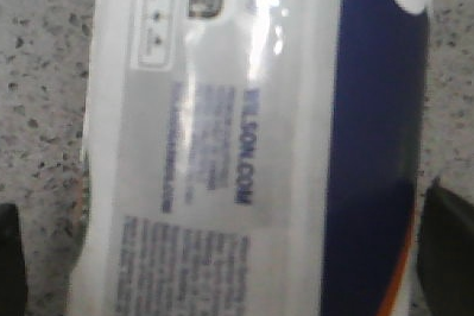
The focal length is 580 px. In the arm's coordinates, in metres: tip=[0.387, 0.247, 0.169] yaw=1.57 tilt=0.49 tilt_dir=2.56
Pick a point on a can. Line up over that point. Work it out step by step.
Can: at (256, 103)
Where the gripper would land: (222, 238)
Error right in the picture ≈ -0.005 m (measured parallel to the ground, though from here the point appears right of the landing spot)
Error up in the picture ≈ 0.027 m
Picture right, in the arm's axes = (cos(yaw), sin(yaw)) = (cos(1.57), sin(1.57)) = (0.001, 1.000)
Picture up, in the arm's axes = (-sin(yaw), cos(yaw)) = (-1.000, 0.001)
Move = error right × picture right + error up × picture up = -0.005 × (0.001, 1.000) + 0.027 × (-1.000, 0.001) = (-0.027, -0.005) m
New position = tip + move = (0.387, 0.247) + (-0.027, -0.005) = (0.360, 0.242) m
Distance to move = √((-0.027)² + (-0.005)²) = 0.027 m
Lined up before moving (within 0.02 m)? 0.027 ≥ 0.02, so no
